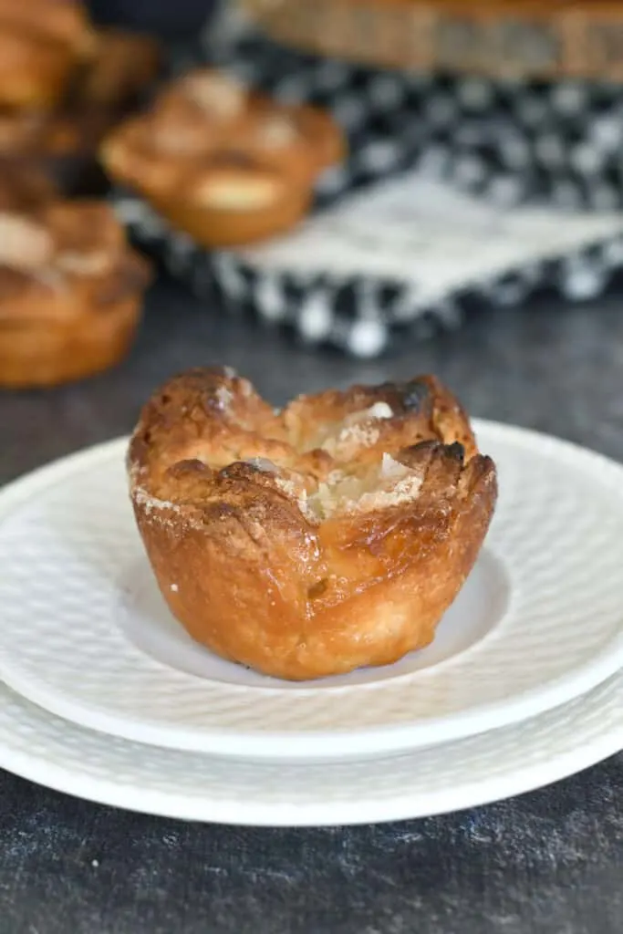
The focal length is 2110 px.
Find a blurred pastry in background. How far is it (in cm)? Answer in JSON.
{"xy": [224, 158], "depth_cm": 70.7}
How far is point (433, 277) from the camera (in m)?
0.683
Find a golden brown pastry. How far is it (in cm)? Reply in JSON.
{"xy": [307, 517], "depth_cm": 44.5}
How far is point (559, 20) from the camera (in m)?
0.708
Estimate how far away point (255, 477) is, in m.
0.447
